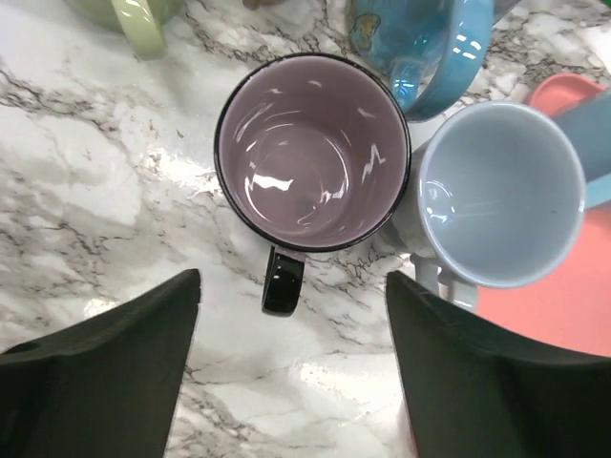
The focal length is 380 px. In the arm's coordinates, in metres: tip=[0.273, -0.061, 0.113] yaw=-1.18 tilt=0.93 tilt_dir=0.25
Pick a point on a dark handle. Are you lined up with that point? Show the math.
Dark handle: at (284, 271)
Where the gripper would land, going straight down: (284, 276)
Error right in the image ≈ 0.000 m
Error up in the image ≈ 0.002 m
Image right, in the arm's axes = (cos(yaw), sin(yaw)) = (cos(-1.18), sin(-1.18)) = (0.381, -0.925)
Image up, in the arm's axes = (-sin(yaw), cos(yaw)) = (0.925, 0.381)
Move = error right × image right + error up × image up = 0.000 × (0.381, -0.925) + 0.002 × (0.925, 0.381) = (0.002, 0.001) m
Target = tip + move = (0.273, -0.061) + (0.002, 0.001) = (0.275, -0.060) m
Length of the move = √(0.002² + 0.001²) = 0.002 m
Lined up (within 0.02 m)? 0.002 < 0.02, so yes
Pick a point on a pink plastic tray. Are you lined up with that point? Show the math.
Pink plastic tray: at (563, 310)
Where the gripper would land, going straight down: (284, 276)
Error right in the image ≈ 0.219 m
Error up in the image ≈ -0.035 m
Image right, in the arm's axes = (cos(yaw), sin(yaw)) = (cos(-1.18), sin(-1.18)) = (0.381, -0.925)
Image up, in the arm's axes = (-sin(yaw), cos(yaw)) = (0.925, 0.381)
Move = error right × image right + error up × image up = 0.219 × (0.381, -0.925) + (-0.035) × (0.925, 0.381) = (0.051, -0.216) m
Target = tip + move = (0.273, -0.061) + (0.051, -0.216) = (0.324, -0.277) m
Length of the move = √(0.051² + (-0.216)²) = 0.222 m
Lined up (within 0.02 m)? 0.222 ≥ 0.02, so no
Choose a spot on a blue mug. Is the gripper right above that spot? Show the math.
Blue mug: at (412, 40)
Where the gripper would land, going straight down: (284, 276)
Error right in the image ≈ 0.074 m
Error up in the image ≈ 0.129 m
Image right, in the arm's axes = (cos(yaw), sin(yaw)) = (cos(-1.18), sin(-1.18)) = (0.381, -0.925)
Image up, in the arm's axes = (-sin(yaw), cos(yaw)) = (0.925, 0.381)
Move = error right × image right + error up × image up = 0.074 × (0.381, -0.925) + 0.129 × (0.925, 0.381) = (0.148, -0.019) m
Target = tip + move = (0.273, -0.061) + (0.148, -0.019) = (0.421, -0.080) m
Length of the move = √(0.148² + (-0.019)²) = 0.149 m
Lined up (within 0.02 m)? 0.149 ≥ 0.02, so no
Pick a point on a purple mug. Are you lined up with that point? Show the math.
Purple mug: at (312, 148)
Where the gripper would land, going straight down: (284, 276)
Error right in the image ≈ 0.026 m
Error up in the image ≈ 0.079 m
Image right, in the arm's axes = (cos(yaw), sin(yaw)) = (cos(-1.18), sin(-1.18)) = (0.381, -0.925)
Image up, in the arm's axes = (-sin(yaw), cos(yaw)) = (0.925, 0.381)
Move = error right × image right + error up × image up = 0.026 × (0.381, -0.925) + 0.079 × (0.925, 0.381) = (0.083, 0.006) m
Target = tip + move = (0.273, -0.061) + (0.083, 0.006) = (0.356, -0.055) m
Length of the move = √(0.083² + 0.006²) = 0.083 m
Lined up (within 0.02 m)? 0.083 ≥ 0.02, so no
